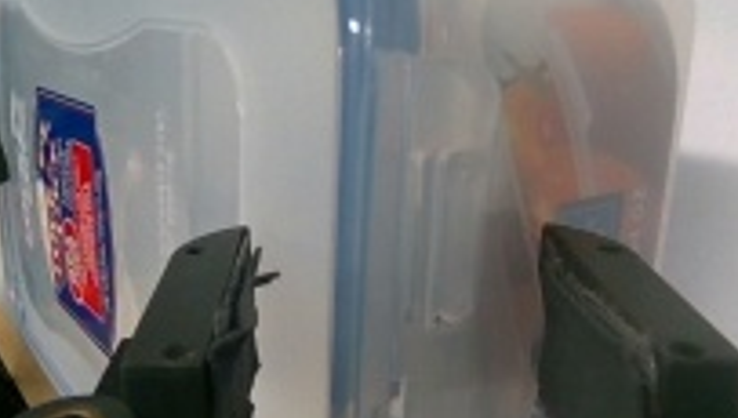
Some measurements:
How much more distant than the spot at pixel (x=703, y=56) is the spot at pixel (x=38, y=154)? 1.9 inches.
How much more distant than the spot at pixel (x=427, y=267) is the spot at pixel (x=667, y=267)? 2.9 inches.
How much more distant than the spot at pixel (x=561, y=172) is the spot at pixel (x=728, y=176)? 1.9 inches.
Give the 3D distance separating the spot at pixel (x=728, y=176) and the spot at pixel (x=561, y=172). 2.6 inches.
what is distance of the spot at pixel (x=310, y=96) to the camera 3.8 inches.
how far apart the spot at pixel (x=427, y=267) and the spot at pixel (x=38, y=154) 6.7 inches.
